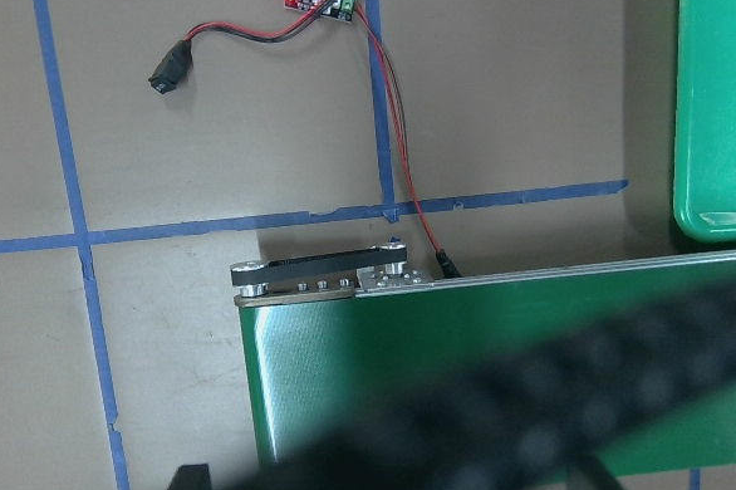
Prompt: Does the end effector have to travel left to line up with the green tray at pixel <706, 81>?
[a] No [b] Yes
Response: [a] No

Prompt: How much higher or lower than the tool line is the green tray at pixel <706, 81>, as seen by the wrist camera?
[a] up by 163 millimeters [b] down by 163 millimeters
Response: [a] up by 163 millimeters

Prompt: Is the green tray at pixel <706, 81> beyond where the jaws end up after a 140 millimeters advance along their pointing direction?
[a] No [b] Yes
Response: [b] Yes

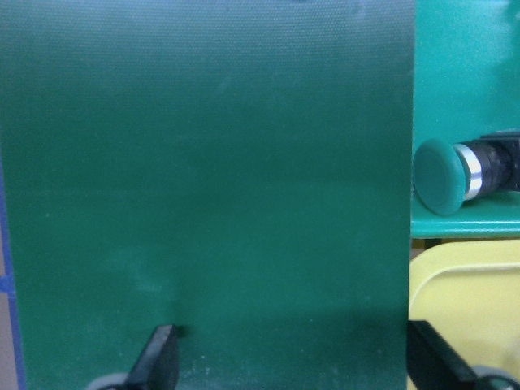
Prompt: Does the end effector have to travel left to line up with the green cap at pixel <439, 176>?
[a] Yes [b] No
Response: [b] No

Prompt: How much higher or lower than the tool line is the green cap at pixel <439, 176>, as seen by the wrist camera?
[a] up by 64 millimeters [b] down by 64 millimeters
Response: [a] up by 64 millimeters

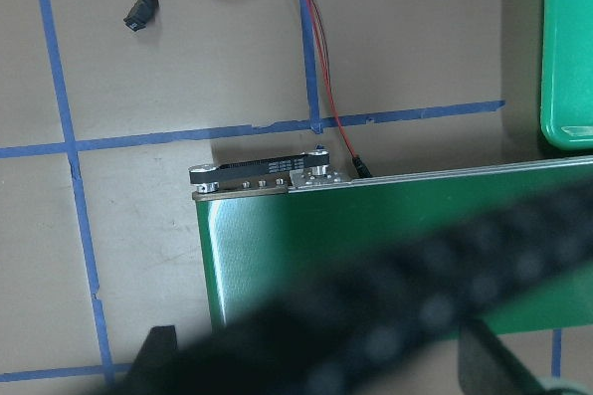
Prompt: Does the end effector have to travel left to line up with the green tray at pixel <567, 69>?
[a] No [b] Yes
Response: [a] No

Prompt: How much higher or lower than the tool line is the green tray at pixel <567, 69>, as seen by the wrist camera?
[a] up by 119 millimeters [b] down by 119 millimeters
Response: [a] up by 119 millimeters

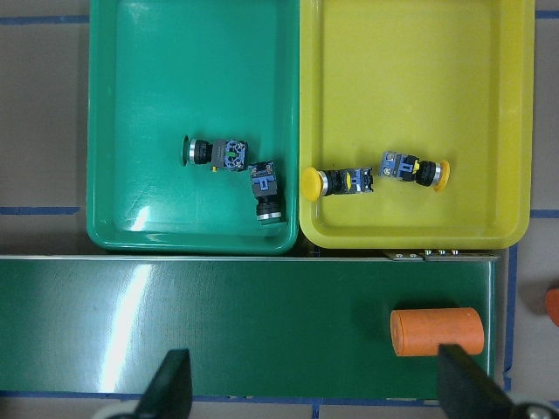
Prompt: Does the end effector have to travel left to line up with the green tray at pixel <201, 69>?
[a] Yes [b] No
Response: [a] Yes

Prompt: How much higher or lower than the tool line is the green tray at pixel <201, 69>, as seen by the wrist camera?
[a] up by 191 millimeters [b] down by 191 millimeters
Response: [a] up by 191 millimeters

